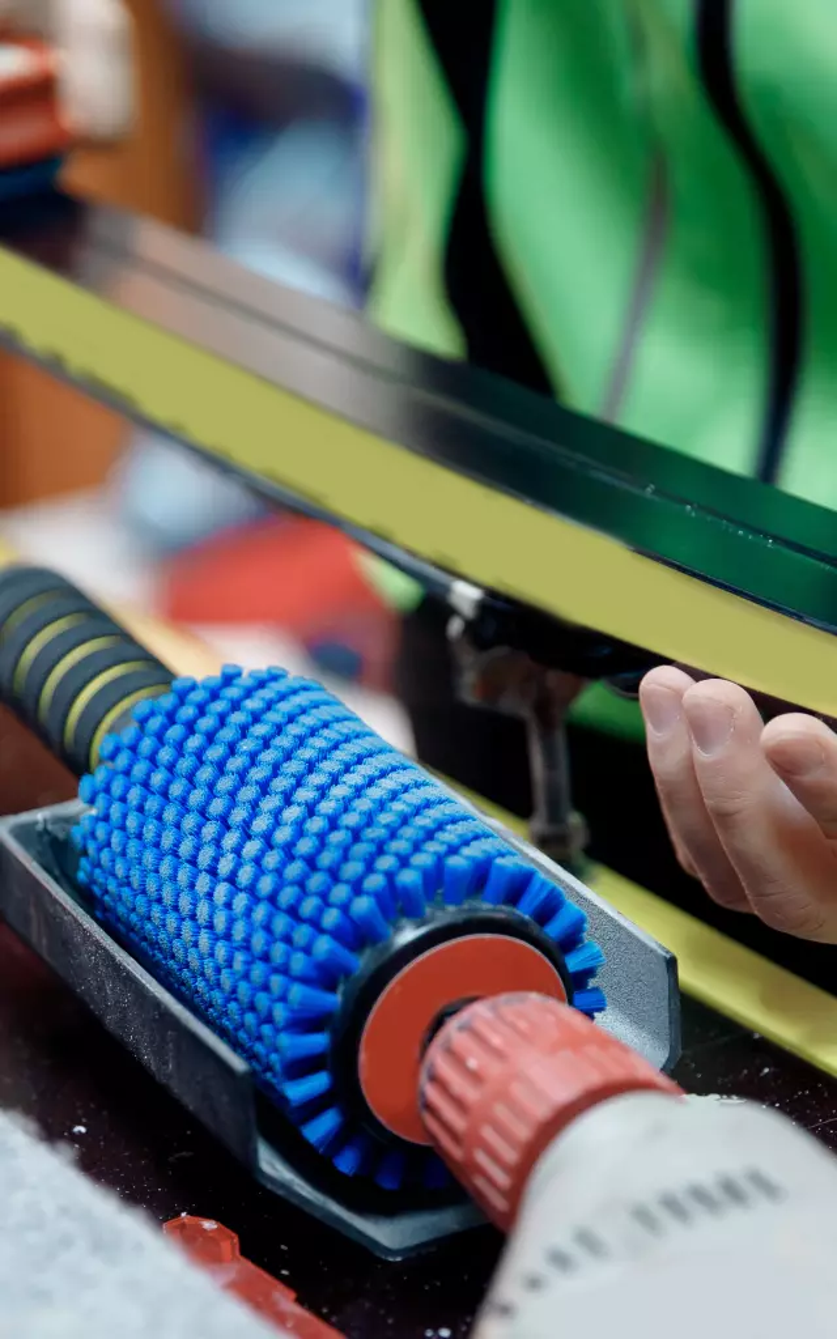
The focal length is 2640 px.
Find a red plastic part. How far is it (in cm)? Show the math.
Location: (517, 1089)
Opposite edges: (440, 1151), (600, 1027)
Span in pixels = sqrt((600 - 440)^2 + (1151 - 1027)^2) = 202 px
Actual span: about 4.2 cm
Depth = focal length * actual span / span in pixels = 2640 * 4.2 / 202 = 54.9 cm
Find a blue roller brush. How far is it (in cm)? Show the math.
Location: (307, 892)
Opposite edges: (130, 727), (597, 1012)
Span in pixels = sqrt((597 - 130)^2 + (1012 - 727)^2) = 547 px
Actual span: about 12.4 cm
Depth = focal length * actual span / span in pixels = 2640 * 12.4 / 547 = 59.8 cm
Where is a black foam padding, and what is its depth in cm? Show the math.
Location: (84, 680)
Opposite edges: (43, 732), (131, 640)
Span in pixels = sqrt((131 - 43)^2 + (732 - 640)^2) = 127 px
Actual span: about 3.5 cm
Depth = focal length * actual span / span in pixels = 2640 * 3.5 / 127 = 72.8 cm
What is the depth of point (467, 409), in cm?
82.5
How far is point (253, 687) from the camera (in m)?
0.65
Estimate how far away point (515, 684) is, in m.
0.77
